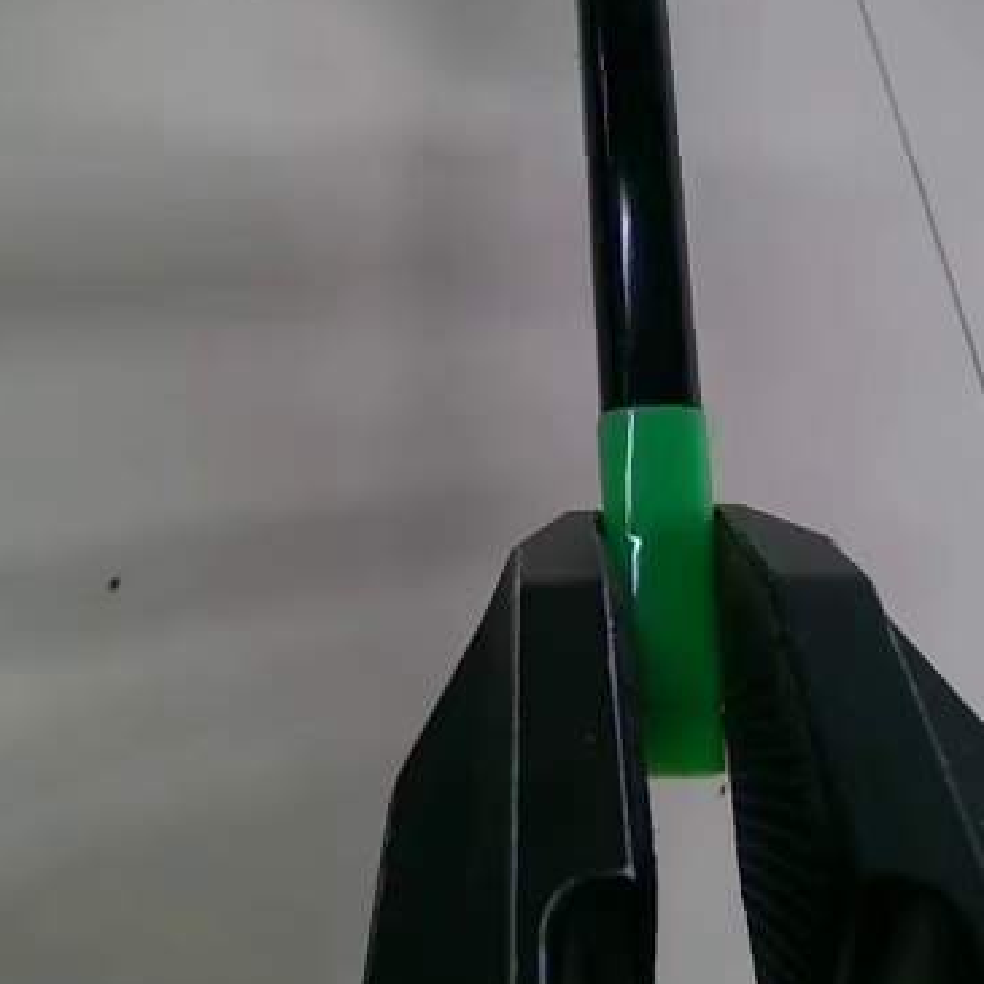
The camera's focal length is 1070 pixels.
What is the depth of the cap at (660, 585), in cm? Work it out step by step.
Physical span ≈ 3.3 cm
Edge pixels: (653, 408), (669, 774)
Span in pixels = √((669 - 653)² + (774 - 408)²) = 366 px
Distance from the camera = focal length × physical span / span in pixels = 1070 × 3.3 / 366 = 9.6 cm
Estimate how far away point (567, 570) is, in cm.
8.1
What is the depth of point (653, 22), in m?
0.116
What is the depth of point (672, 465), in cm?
9.8
